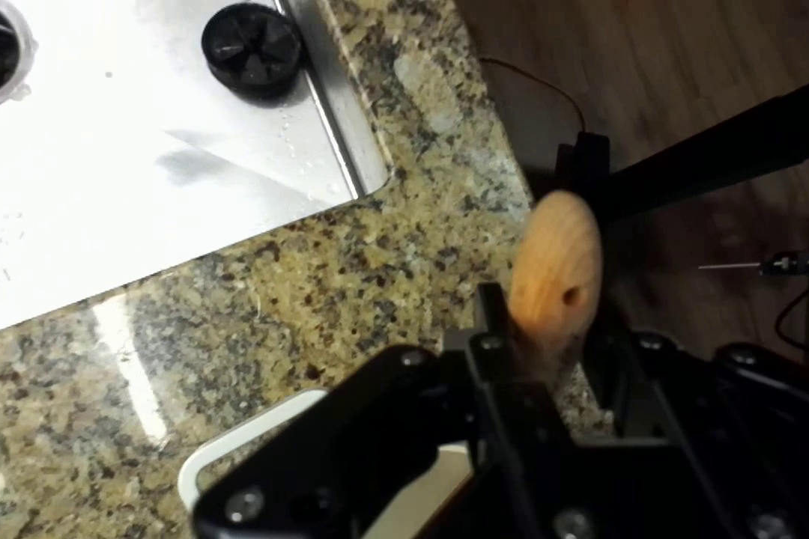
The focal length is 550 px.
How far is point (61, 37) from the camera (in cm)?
48.5
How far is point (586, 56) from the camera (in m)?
1.38
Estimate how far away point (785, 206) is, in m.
1.47
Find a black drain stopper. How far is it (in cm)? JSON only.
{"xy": [252, 46], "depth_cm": 49.1}
